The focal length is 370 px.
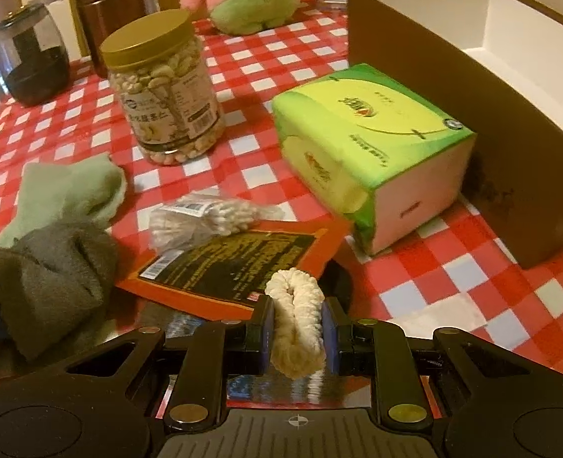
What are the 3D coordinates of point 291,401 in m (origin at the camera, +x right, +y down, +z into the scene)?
(0.005, 0.102, 0.204)

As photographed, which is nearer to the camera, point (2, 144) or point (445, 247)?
point (445, 247)

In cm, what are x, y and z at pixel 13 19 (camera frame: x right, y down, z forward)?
(-43.4, -32.6, 41.1)

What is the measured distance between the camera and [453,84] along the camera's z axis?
0.26m

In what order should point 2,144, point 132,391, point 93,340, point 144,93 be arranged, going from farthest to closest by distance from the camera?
point 2,144
point 144,93
point 93,340
point 132,391

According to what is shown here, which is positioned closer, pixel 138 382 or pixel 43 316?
pixel 138 382

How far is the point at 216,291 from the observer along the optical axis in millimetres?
224

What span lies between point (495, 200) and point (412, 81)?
0.14m

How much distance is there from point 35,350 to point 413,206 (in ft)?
0.93

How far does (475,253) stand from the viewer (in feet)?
0.86

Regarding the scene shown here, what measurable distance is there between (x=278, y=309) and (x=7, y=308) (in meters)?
0.19

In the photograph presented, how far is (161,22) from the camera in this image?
0.983 feet

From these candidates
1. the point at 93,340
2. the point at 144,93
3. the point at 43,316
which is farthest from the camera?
the point at 144,93

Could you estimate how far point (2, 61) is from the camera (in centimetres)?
45.5

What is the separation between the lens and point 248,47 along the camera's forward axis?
1.739 feet

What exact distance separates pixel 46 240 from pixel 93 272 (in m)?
0.05

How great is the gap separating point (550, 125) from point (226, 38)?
53.1 centimetres

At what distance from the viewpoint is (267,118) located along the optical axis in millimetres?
402

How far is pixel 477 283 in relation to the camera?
0.25 metres

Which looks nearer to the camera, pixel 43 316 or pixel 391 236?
pixel 43 316

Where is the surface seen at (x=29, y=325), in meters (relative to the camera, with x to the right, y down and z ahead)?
(-0.171, 0.066, 0.205)

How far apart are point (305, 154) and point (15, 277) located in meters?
0.23

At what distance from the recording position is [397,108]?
249 mm
